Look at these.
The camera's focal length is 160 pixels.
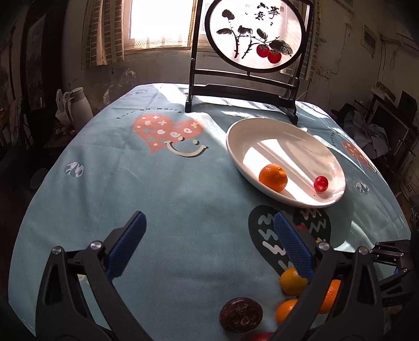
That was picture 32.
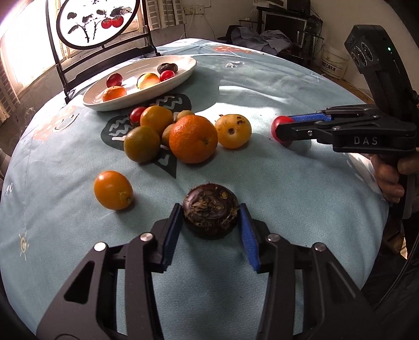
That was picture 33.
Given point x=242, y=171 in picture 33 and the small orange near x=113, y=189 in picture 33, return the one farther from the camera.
Point x=242, y=171 in picture 33.
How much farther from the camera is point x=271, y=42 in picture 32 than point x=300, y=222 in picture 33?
0.233 m.
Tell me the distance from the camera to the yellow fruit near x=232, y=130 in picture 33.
0.154 m.
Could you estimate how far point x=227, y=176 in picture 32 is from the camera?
0.255 m.
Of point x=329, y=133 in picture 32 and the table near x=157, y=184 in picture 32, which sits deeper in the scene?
Point x=329, y=133 in picture 32.
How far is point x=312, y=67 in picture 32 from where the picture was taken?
0.751 m.
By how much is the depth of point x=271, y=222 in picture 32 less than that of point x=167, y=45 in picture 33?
0.396 m.
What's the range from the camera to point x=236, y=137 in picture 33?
0.154 m.
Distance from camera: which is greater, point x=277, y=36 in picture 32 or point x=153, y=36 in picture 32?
Point x=153, y=36 in picture 32.
